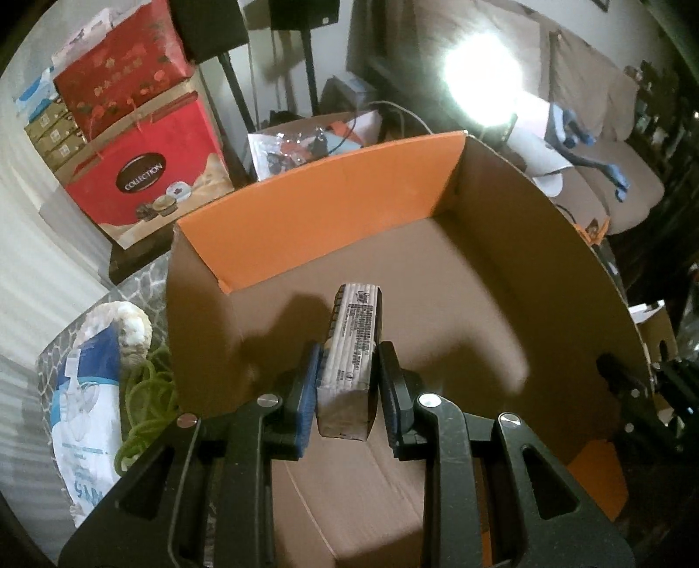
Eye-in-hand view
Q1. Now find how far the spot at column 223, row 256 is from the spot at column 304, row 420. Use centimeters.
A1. ~14.9cm

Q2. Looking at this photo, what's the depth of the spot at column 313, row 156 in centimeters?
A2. ~54.6cm

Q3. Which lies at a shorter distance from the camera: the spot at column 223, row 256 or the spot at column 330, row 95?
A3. the spot at column 223, row 256

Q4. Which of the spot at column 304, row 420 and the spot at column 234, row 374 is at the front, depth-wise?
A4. the spot at column 304, row 420

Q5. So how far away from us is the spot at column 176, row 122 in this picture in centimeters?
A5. ~34.4cm

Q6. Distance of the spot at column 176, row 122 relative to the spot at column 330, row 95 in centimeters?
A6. ~65.0cm

